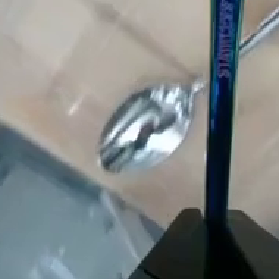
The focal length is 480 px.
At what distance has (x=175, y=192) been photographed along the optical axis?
313mm

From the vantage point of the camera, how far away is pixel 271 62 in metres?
0.258

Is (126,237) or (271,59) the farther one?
(126,237)

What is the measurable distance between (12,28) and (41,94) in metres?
0.042

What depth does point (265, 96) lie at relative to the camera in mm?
268

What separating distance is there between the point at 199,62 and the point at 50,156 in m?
0.119

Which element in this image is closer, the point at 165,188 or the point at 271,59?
the point at 271,59

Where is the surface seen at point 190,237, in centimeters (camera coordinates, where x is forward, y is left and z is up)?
(8.9, -1.0, -1.8)

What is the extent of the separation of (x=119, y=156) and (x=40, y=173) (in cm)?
6.5

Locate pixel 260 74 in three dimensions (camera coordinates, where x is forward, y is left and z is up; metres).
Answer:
(0.262, -0.067, 0.036)

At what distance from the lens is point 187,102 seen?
28.0 cm

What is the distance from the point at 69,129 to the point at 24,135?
33 millimetres

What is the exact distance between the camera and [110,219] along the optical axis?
0.327 m

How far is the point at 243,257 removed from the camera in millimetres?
79

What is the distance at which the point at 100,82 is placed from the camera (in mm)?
287

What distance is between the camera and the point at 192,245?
0.275 ft

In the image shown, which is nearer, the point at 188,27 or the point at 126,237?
the point at 188,27
